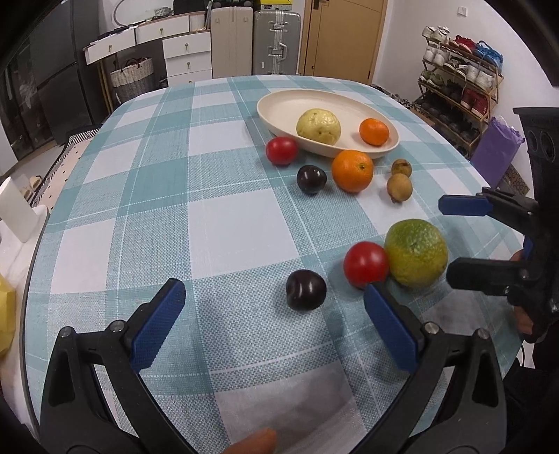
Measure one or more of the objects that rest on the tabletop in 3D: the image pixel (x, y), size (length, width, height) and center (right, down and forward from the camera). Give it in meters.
- dark cherry: [306, 290], [0.023, 0.021, 0.023], [0.015, 0.040, 0.125] m

